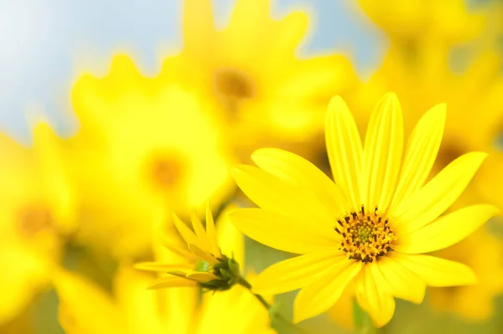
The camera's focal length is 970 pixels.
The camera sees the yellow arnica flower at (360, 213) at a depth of 26.4 centimetres.
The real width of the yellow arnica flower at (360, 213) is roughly 6.8 centimetres.
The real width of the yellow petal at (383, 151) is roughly 1.0 centimetres.
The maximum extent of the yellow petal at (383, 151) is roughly 3.1 centimetres.
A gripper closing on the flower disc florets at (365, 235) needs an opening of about 1.6 centimetres.
